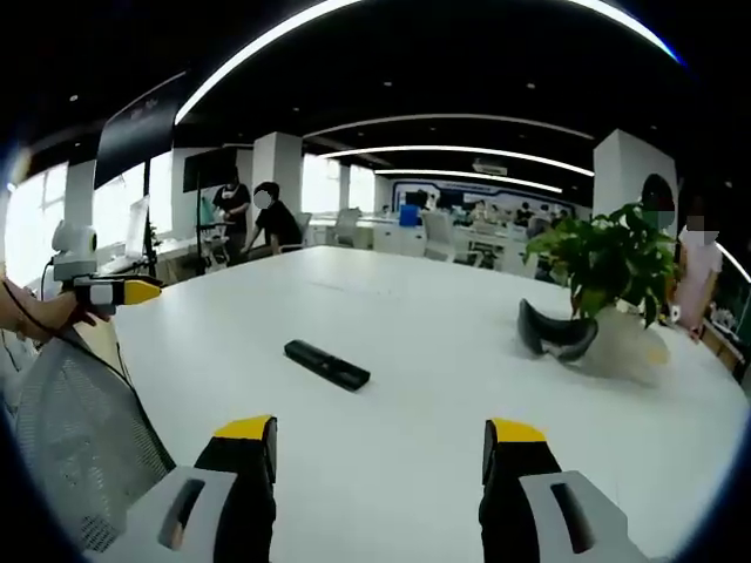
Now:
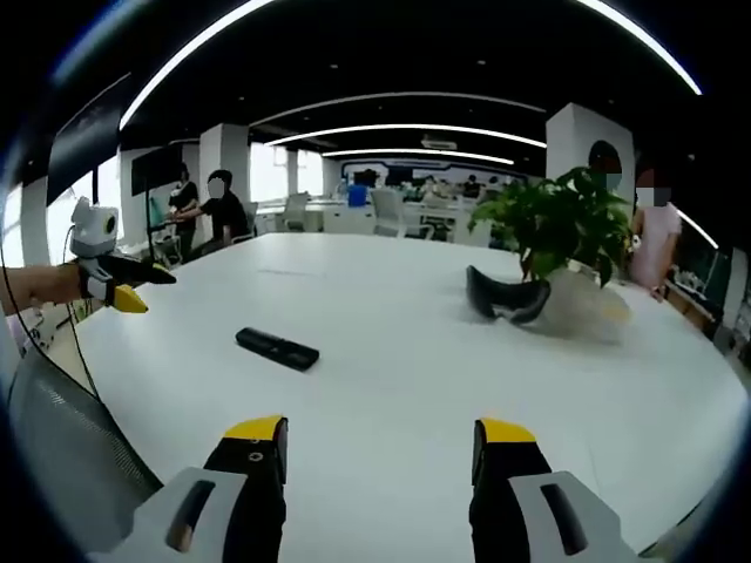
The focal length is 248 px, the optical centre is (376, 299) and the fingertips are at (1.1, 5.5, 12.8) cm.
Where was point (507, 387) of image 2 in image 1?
[549, 425]
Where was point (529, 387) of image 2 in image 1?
[570, 426]
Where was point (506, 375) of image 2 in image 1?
[549, 413]
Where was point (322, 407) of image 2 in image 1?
[369, 429]
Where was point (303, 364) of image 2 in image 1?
[353, 384]
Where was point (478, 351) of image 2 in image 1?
[525, 386]
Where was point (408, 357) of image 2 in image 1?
[458, 387]
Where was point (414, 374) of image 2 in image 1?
[463, 405]
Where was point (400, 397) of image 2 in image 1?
[447, 426]
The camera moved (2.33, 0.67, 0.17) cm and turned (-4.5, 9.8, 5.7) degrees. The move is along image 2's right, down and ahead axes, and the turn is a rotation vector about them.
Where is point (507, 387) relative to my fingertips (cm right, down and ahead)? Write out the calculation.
In image 1: (549, 425)
Lens distortion: too large to triangulate
Estimated depth ≈ 27.5 cm
Right of the camera ≈ 17.0 cm
Down from the camera ≈ 11.5 cm
Offset = (right, down, depth) - fingertips = (17.0, 11.5, 27.5) - (1.1, 5.5, 12.8) = (15.9, 6.0, 14.7) cm
If I closed now, would that point be between the fingertips? no
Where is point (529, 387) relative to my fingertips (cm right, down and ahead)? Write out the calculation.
In image 1: (570, 426)
Lens distortion: too large to triangulate
Estimated depth ≈ 27.0 cm
Right of the camera ≈ 20.5 cm
Down from the camera ≈ 11.8 cm
Offset = (right, down, depth) - fingertips = (20.5, 11.8, 27.0) - (1.1, 5.5, 12.8) = (19.4, 6.3, 14.2) cm
If I closed now, would that point be between the fingertips? no
